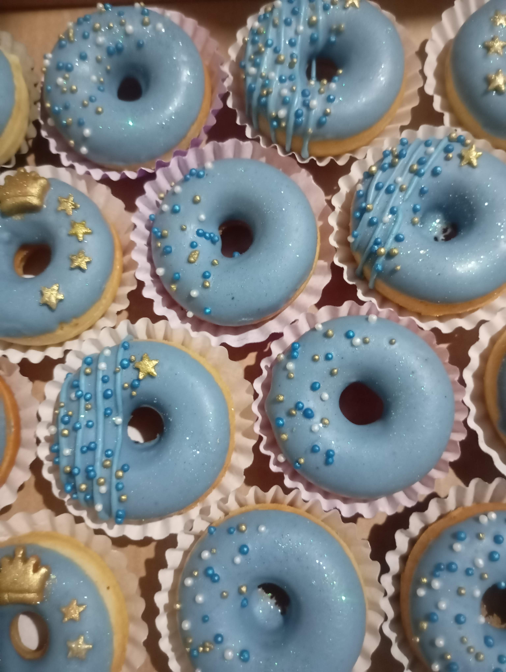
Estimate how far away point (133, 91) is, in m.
0.228
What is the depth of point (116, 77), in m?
0.224
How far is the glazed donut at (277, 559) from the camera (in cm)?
20.4
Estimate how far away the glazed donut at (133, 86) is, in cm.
23.7
